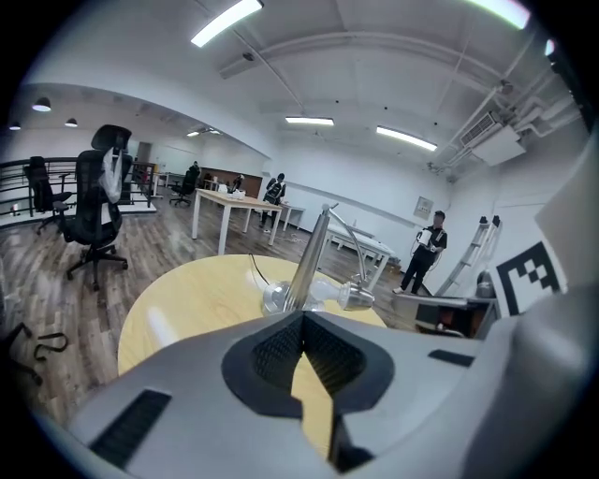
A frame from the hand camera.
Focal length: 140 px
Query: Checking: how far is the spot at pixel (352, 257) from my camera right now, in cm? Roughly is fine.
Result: 353 cm.
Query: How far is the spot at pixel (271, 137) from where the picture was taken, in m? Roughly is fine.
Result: 4.13 m.
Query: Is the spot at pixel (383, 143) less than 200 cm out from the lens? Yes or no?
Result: No.
